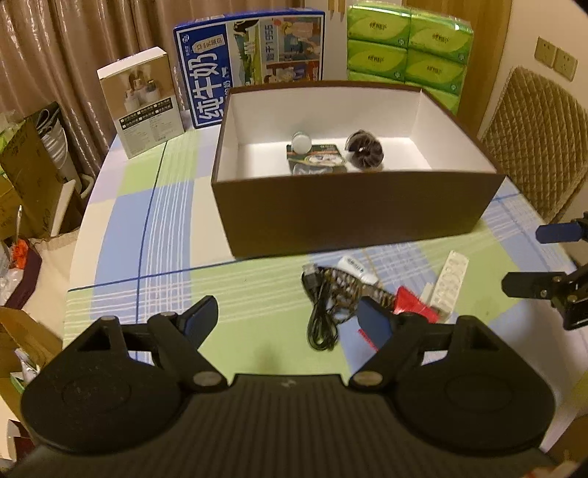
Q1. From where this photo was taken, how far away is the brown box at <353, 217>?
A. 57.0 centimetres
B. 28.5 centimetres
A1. B. 28.5 centimetres

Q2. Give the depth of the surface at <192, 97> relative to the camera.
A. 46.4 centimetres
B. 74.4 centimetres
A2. A. 46.4 centimetres

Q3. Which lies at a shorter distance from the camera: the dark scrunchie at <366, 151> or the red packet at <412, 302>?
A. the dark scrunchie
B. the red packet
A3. B. the red packet

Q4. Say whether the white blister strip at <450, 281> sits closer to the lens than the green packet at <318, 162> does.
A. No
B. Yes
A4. B. Yes

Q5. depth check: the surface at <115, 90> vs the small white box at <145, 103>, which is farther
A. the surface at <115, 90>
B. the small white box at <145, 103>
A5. B. the small white box at <145, 103>

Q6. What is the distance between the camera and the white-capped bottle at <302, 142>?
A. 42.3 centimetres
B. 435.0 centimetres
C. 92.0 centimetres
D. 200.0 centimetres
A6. A. 42.3 centimetres

